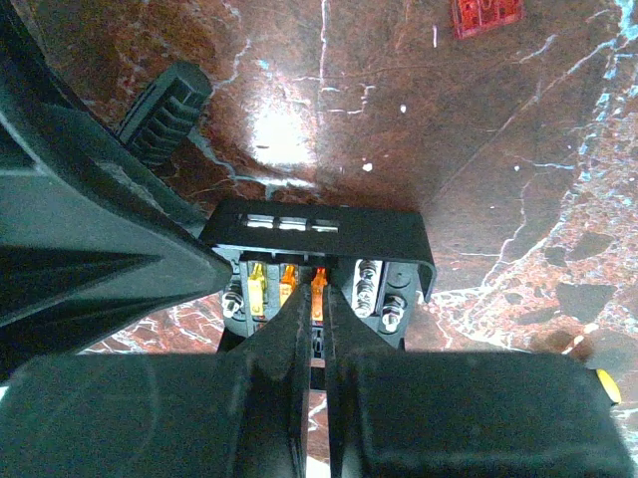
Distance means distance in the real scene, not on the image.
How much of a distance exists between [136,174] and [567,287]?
18.4 cm

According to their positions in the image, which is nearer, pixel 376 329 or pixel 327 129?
pixel 327 129

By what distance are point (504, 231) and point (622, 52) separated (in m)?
0.070

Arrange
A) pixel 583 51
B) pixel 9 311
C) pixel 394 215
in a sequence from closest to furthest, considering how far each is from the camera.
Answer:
pixel 9 311 → pixel 583 51 → pixel 394 215

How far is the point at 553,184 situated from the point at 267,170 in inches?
4.29

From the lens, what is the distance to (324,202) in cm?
15.9

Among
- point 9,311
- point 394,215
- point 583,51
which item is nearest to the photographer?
point 9,311

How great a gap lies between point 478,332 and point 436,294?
3.6 centimetres

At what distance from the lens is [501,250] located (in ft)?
0.546

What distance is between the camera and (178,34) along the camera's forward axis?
0.414 feet

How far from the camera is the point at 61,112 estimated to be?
104 mm

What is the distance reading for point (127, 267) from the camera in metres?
0.112

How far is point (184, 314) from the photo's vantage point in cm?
20.8

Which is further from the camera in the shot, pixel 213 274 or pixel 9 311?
pixel 213 274

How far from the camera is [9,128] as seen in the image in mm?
65

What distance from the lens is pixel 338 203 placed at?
159 millimetres

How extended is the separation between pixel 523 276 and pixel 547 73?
87 millimetres

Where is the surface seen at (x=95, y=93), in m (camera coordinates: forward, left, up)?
(0.140, 0.082, 0.054)

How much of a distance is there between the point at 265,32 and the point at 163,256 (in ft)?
0.255

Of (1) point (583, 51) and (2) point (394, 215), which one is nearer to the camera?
(1) point (583, 51)

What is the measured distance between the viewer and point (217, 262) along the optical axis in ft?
0.449

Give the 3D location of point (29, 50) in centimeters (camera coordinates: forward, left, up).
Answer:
(9.5, 7.1, 4.7)

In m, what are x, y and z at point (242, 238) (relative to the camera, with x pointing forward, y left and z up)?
(0.139, 0.028, 0.001)
